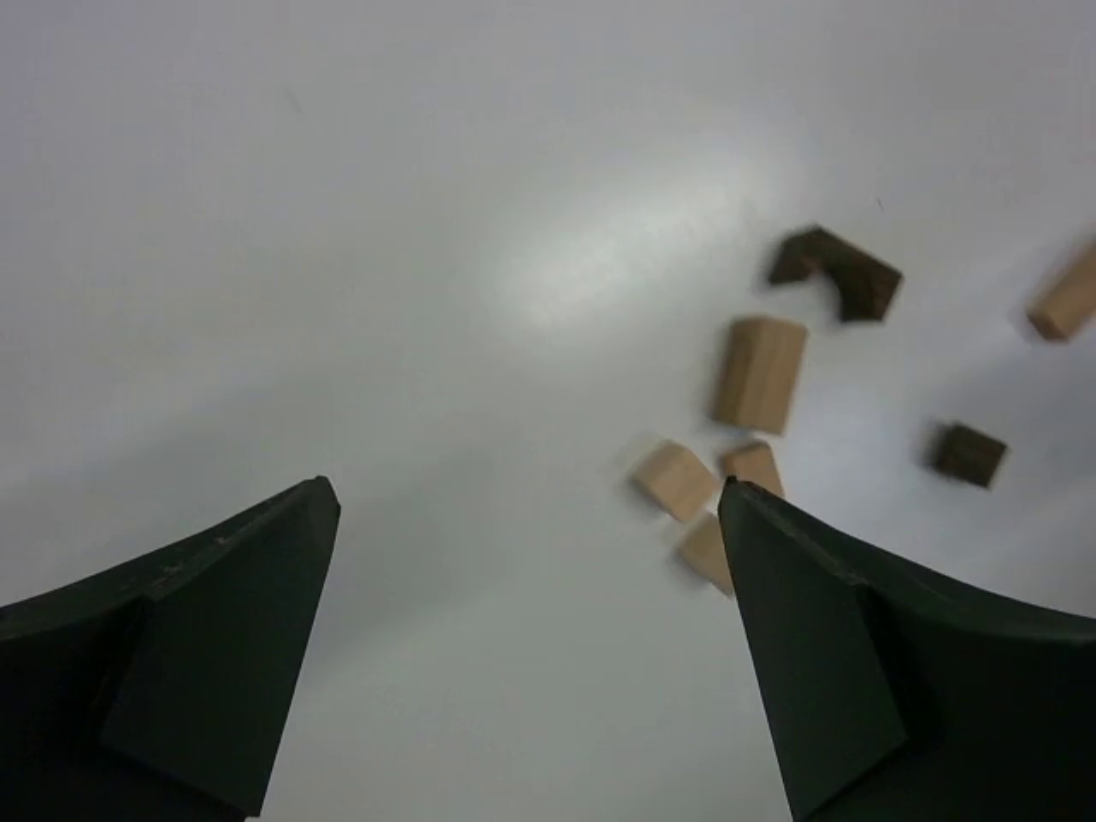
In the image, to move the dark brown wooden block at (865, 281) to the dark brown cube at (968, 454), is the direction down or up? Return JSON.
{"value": "down"}
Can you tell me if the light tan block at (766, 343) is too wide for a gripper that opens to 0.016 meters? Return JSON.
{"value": true}
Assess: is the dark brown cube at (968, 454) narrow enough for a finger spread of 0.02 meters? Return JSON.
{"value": false}
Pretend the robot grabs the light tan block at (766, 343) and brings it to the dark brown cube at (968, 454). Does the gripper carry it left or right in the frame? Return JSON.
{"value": "right"}
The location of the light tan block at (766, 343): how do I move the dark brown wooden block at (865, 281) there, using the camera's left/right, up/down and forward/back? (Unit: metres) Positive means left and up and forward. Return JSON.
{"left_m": 0.058, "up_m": -0.035, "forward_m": -0.011}
